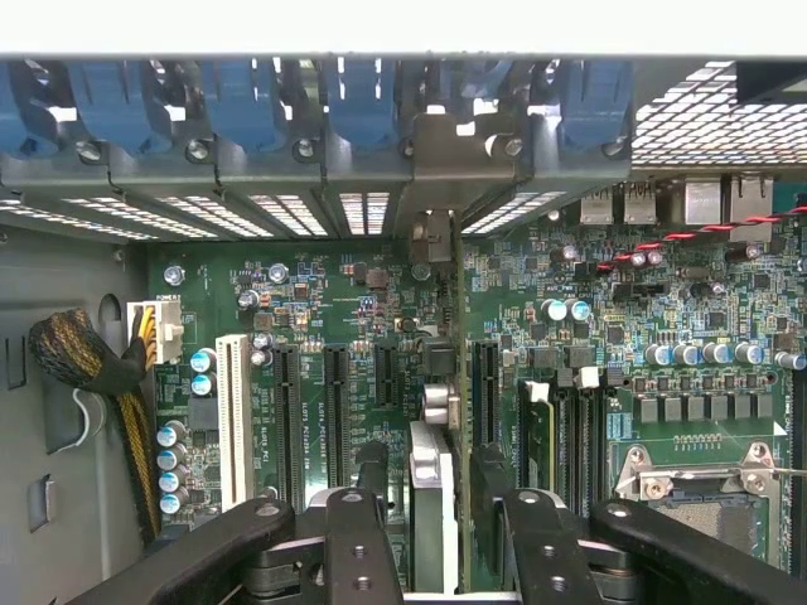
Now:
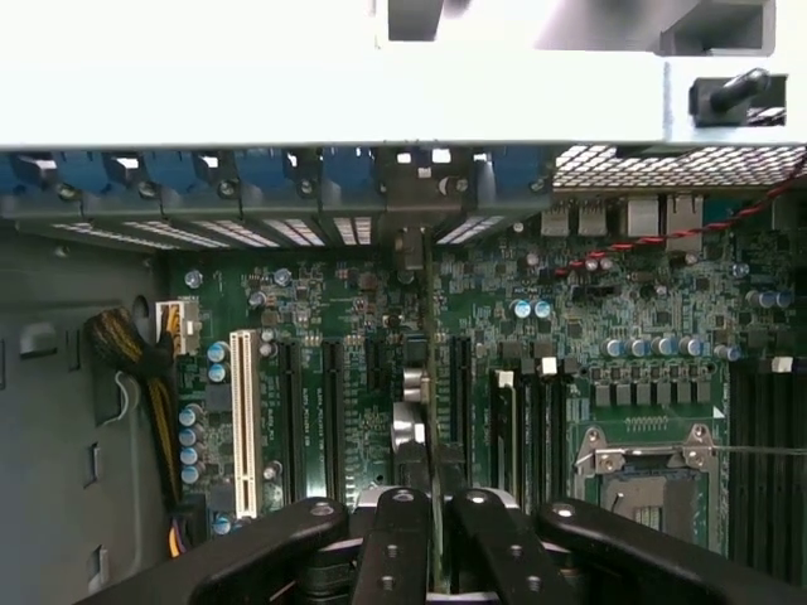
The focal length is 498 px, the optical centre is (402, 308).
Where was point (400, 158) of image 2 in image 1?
[431, 109]
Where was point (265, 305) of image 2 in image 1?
[258, 306]
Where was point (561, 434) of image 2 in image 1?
[601, 454]
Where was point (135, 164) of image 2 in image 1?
[72, 116]
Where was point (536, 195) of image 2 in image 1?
[611, 162]
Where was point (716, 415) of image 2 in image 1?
[777, 432]
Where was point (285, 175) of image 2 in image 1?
[276, 129]
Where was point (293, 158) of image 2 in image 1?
[287, 108]
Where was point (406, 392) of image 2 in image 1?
[429, 412]
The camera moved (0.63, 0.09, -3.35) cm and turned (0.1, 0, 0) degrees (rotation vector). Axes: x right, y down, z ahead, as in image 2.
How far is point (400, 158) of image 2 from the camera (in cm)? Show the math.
Same point in image 1: (431, 109)
Lens distortion: small
With the camera's turn undone = (431, 109) rotated by (-0.1, 0, 0) degrees = (431, 110)
Parallax in y = 110 − 158 = -48 px
Pixels from centre = 110 − 308 = -198 px
Depth = (focal length × move down − pixels from centre × move ahead) ÷ parallax = (498 × 0.09 − (-198) × (-3.35)) ÷ (-48) = (44.82 − 663.3) ÷ (-48) = -618.48 ÷ (-48) = 12.9 cm
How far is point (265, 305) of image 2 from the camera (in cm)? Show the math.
Same point in image 1: (258, 306)
Lens distortion: small
With the camera's turn undone = (258, 306) rotated by (-0.1, 0, 0) degrees = (258, 307)
Parallax in x = 258 − 265 = -7 px, too small to triangulate
Depth ≈ 23.8 cm
